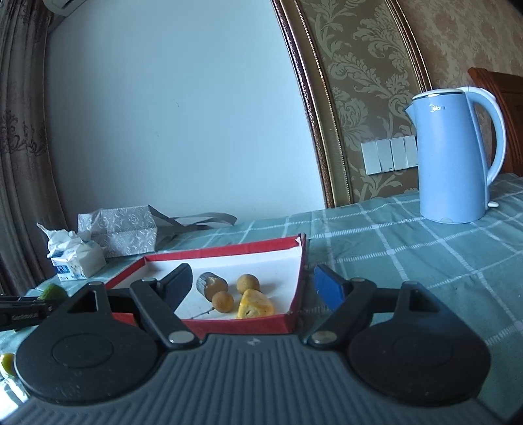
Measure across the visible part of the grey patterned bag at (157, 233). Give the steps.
Physical size ≈ 9.5 cm
Edges: (156, 209), (159, 248)
Size in the image = √((159 − 156)² + (248 − 209)²) = 39 px
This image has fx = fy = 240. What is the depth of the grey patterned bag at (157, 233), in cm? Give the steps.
Distance = focal length × physical size ÷ size in the image = 240 × 9.5 ÷ 39 = 58.5 cm
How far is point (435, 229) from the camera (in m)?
0.323
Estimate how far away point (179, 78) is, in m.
0.754
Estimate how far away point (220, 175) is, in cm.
80.7
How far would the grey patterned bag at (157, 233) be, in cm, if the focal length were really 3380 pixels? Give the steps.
Distance = focal length × physical size ÷ size in the image = 3380 × 9.5 ÷ 39 = 823.3 cm
